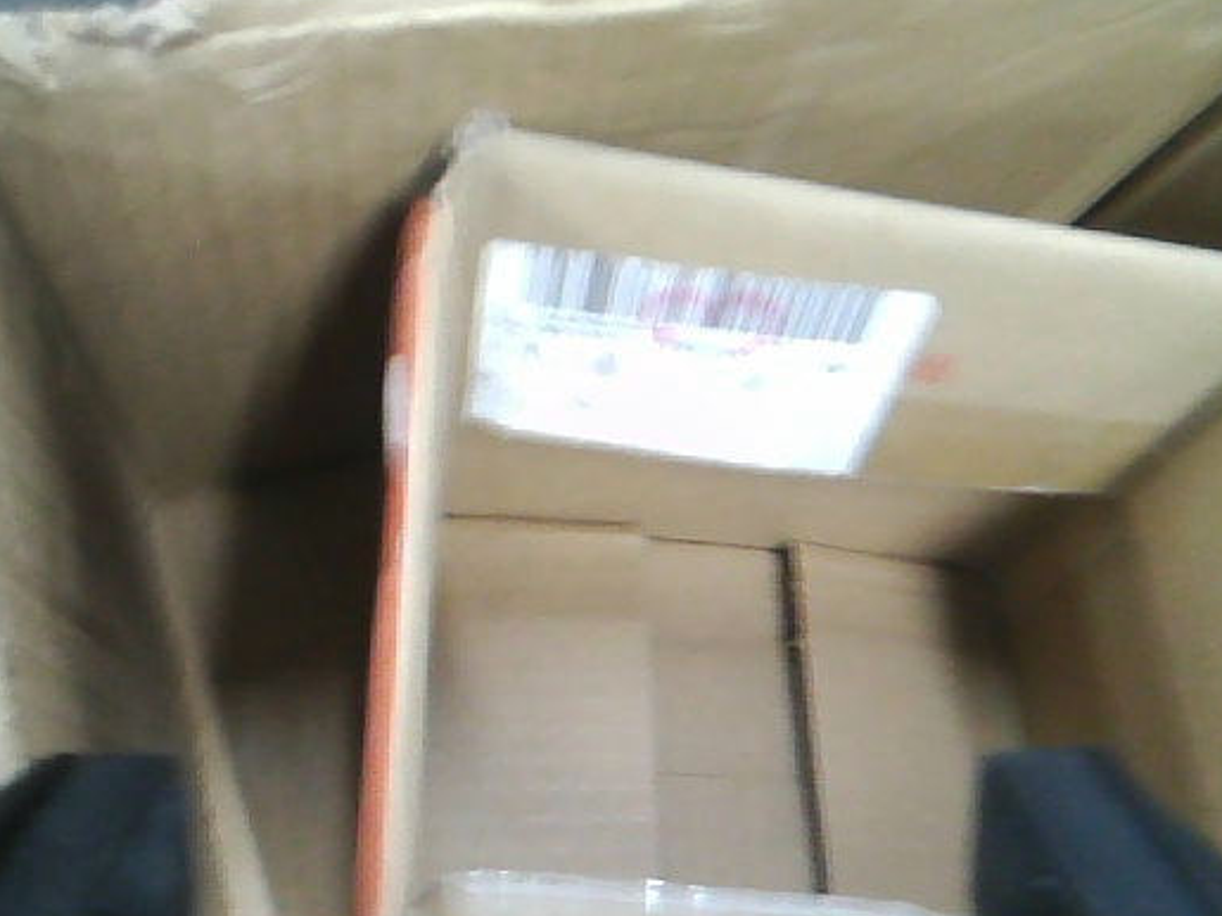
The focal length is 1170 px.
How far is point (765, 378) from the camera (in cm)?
26.0
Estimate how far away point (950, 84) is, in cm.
23.3
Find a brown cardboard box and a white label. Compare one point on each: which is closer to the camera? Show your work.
Brown cardboard box: pixel (131, 205), depth: about 20.1 cm
White label: pixel (641, 354), depth: about 25.1 cm
Depths: 20.1 < 25.1
Closer to the camera: brown cardboard box
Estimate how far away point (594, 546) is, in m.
0.343
